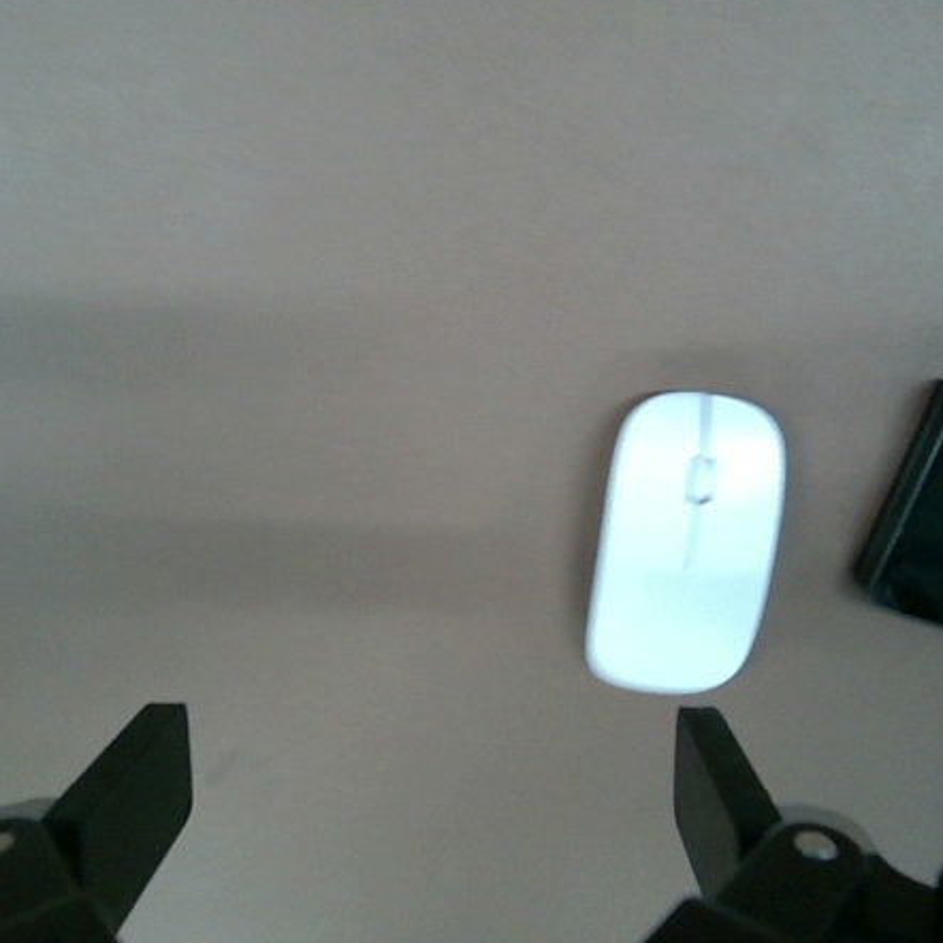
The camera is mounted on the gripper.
offset from gripper axis to the white mouse at [698, 468]:
right 8.1 centimetres, up 4.3 centimetres
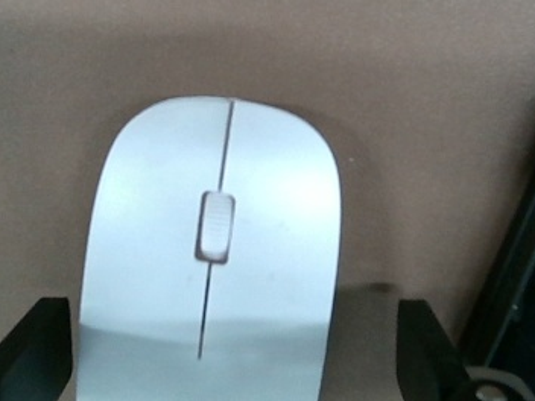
offset from gripper axis to the white mouse at [213, 245]:
left 0.2 centimetres, up 3.7 centimetres
